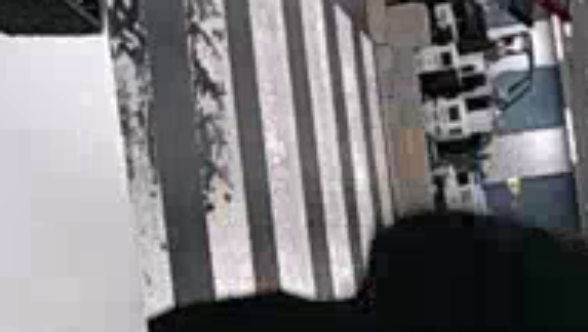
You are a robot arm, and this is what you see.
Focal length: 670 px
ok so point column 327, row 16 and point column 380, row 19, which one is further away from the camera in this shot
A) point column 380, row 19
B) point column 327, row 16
A
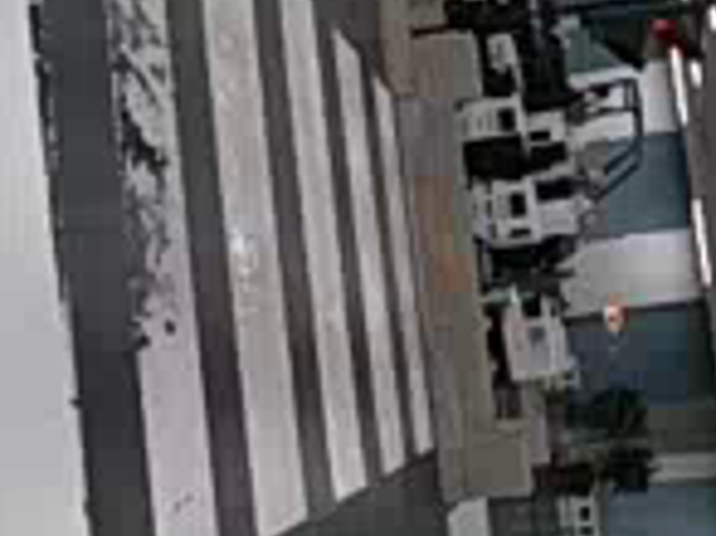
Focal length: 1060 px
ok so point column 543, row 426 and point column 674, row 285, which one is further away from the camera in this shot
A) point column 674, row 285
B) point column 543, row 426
A
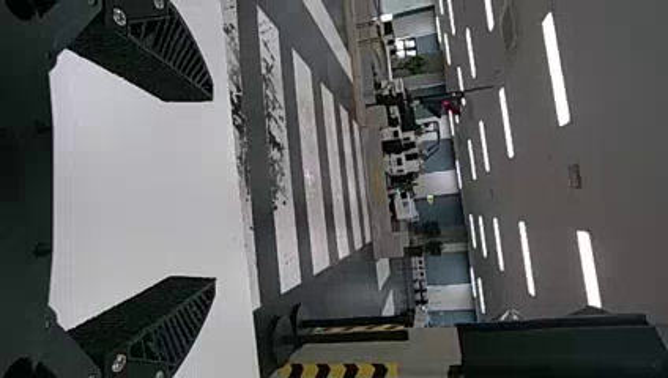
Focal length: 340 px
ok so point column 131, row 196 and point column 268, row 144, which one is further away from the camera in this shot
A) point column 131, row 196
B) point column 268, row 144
B
